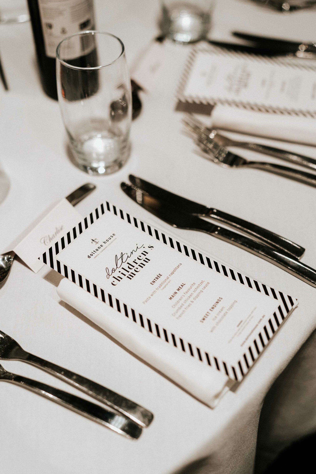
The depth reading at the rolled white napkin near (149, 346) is 37.6 centimeters.
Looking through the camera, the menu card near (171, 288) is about 39.8 centimeters away.
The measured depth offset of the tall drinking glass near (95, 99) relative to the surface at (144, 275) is 13.1 centimeters.
